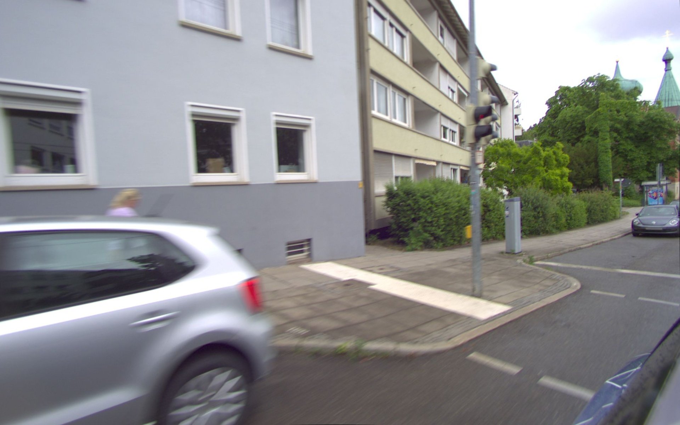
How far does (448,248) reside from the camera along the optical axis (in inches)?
446

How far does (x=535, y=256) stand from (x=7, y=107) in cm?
1206

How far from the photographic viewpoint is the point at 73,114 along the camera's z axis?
557cm

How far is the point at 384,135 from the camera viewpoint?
13383 mm

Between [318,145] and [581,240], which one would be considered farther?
[581,240]

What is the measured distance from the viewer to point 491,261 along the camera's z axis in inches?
356

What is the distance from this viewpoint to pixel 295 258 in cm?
840

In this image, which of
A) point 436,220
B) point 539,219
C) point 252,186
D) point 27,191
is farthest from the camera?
point 539,219

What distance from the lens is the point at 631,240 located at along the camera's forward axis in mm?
14975

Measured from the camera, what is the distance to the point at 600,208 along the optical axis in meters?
22.7

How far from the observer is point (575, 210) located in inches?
773

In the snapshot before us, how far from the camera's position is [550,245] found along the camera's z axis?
42.2 feet

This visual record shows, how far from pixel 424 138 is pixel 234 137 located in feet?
39.8

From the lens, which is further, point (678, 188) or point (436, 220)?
point (678, 188)

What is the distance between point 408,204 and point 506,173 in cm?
1645

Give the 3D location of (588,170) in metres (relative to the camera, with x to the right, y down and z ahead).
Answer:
(28.96, -4.22, 40.19)

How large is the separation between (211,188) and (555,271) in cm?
745

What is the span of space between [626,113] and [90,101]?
5466 centimetres

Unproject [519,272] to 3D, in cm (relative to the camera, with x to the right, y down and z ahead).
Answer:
(404, 135, 770)

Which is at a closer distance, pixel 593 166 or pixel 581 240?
pixel 581 240

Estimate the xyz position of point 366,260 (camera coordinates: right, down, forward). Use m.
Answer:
(0.78, 1.27, 8.86)

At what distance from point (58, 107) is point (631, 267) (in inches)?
494

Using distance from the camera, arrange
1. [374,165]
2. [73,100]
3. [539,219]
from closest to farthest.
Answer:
1. [73,100]
2. [374,165]
3. [539,219]
